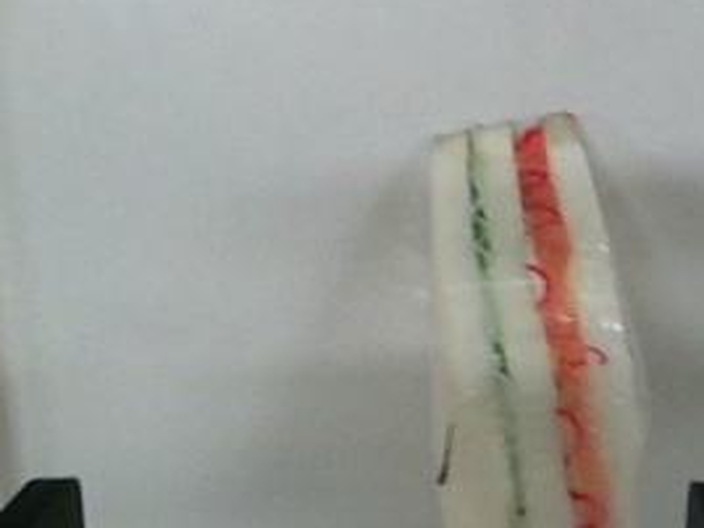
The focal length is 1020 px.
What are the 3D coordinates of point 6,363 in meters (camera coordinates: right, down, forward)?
(-0.113, 0.032, 0.358)

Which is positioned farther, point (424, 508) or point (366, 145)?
point (424, 508)

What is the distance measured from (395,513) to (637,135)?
15.3cm

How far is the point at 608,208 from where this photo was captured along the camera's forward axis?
1.072ft

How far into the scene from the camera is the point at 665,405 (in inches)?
13.44

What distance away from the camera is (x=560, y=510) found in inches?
11.48

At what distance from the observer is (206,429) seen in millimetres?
358

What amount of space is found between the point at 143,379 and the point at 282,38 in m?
0.124

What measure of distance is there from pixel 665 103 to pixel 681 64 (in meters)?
0.014

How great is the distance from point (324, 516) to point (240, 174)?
121 mm

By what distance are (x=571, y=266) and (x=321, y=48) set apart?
0.105m

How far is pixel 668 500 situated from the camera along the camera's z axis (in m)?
0.351

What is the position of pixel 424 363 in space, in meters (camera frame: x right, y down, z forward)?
(0.025, 0.033, 0.345)

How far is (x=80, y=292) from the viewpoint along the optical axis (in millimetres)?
349

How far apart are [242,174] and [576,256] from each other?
0.364ft

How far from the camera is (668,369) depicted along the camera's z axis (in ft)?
1.109

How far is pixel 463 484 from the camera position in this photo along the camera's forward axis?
29.9 cm

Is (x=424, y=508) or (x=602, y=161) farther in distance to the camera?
(x=424, y=508)

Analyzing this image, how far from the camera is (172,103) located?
0.331m

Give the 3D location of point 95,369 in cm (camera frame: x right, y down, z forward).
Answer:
(-8.4, 3.4, 35.6)
